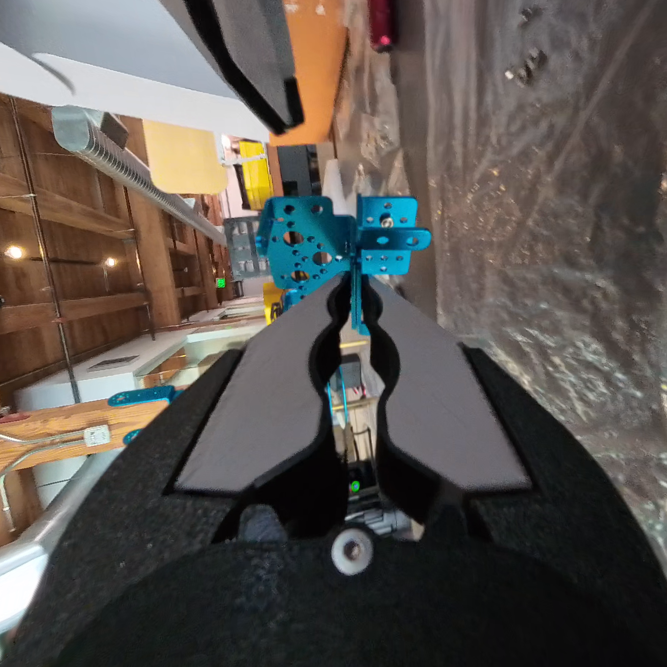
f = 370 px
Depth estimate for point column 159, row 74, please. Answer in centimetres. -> 44.4
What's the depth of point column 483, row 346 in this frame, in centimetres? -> 20.0
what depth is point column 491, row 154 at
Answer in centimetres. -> 16.4
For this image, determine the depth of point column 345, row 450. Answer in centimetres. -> 76.6
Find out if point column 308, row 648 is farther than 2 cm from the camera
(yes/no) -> yes
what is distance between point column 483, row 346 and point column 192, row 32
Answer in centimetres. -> 18.8
